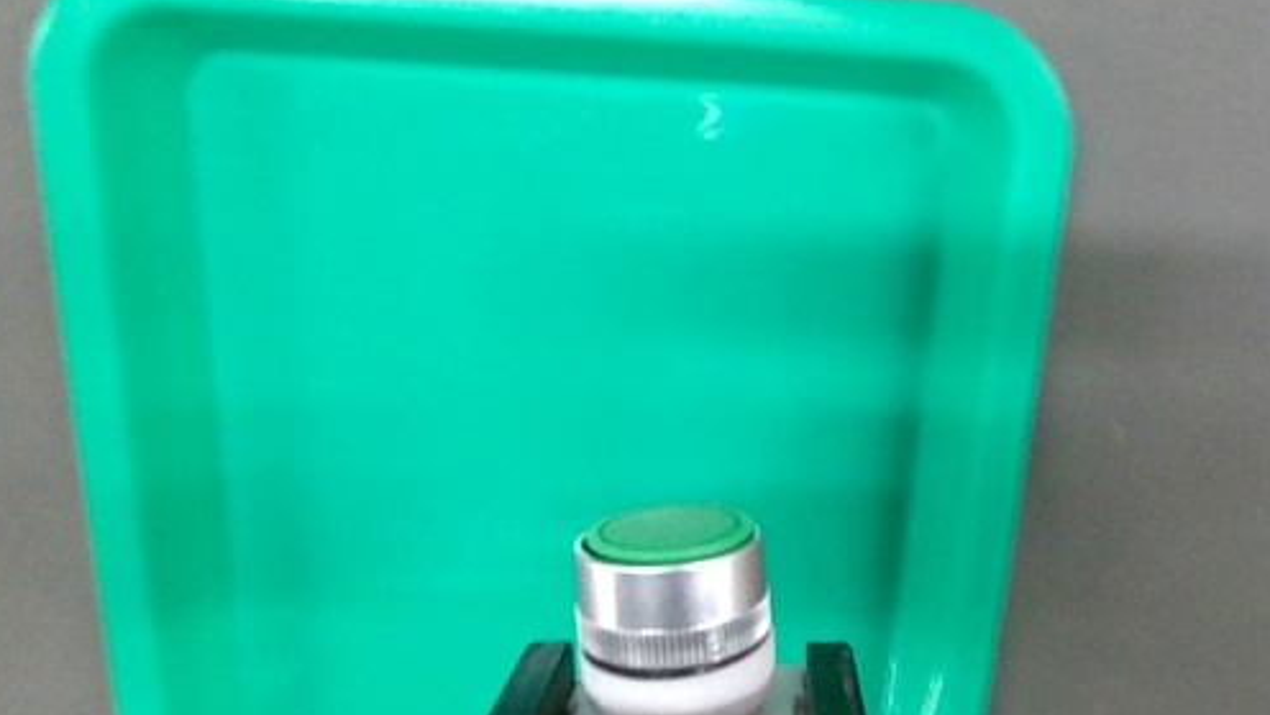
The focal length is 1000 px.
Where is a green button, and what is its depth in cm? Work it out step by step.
Pixel: (661, 534)
Edges: (584, 542), (755, 527)
Size in the image = sqrt((755 - 584)^2 + (542 - 527)^2) = 172 px
True size ≈ 2.5 cm
Distance = focal length * true size / size in the image = 1000 * 2.5 / 172 = 14.5 cm
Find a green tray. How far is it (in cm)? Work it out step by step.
Pixel: (451, 265)
Edges: (73, 394), (1045, 316)
Size in the image = sqrt((1045 - 73)^2 + (394 - 316)^2) = 975 px
True size ≈ 26.5 cm
Distance = focal length * true size / size in the image = 1000 * 26.5 / 975 = 27.2 cm
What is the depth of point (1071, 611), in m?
0.32
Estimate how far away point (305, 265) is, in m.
0.29
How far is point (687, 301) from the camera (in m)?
0.29
